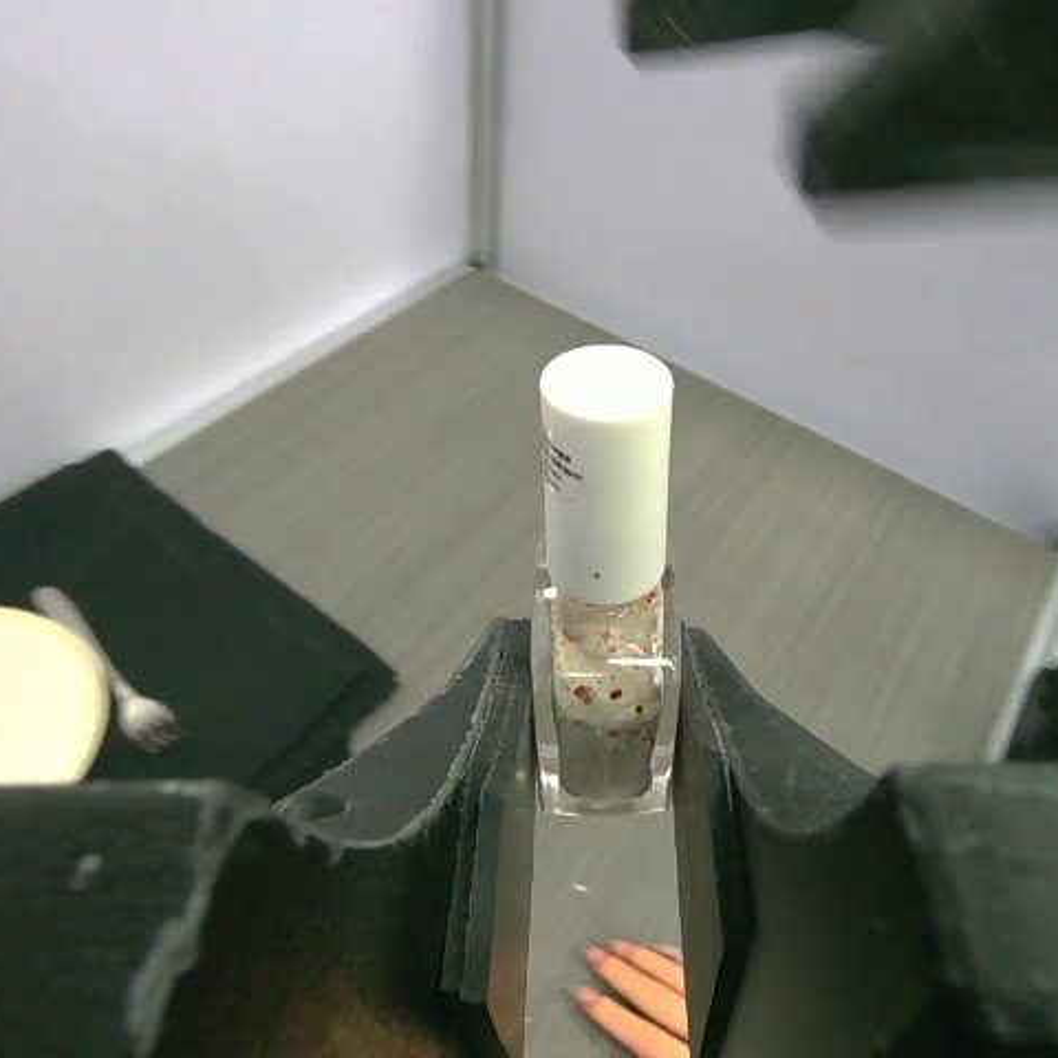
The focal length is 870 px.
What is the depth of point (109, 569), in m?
0.643
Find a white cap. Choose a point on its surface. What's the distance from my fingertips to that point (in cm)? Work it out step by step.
Where the fingertips would meet: pixel (603, 640), depth ~ 14.9 cm
White cap: pixel (605, 395), depth ~ 9.8 cm
Forward = object depth - fingertip depth = 9.8 - 14.9 = -5.1 cm
Right of the fingertips ~ 0.1 cm
Down from the fingertips ~ -3.4 cm
Total distance = sqrt(forward**2 + right**2 + down**2) = sqrt((-5.1)**2 + 0.1**2 + (-3.4)**2) = 6.1 cm
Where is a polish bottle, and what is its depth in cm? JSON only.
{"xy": [605, 583], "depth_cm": 11.2}
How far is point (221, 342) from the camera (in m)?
0.789
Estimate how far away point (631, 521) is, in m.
0.106
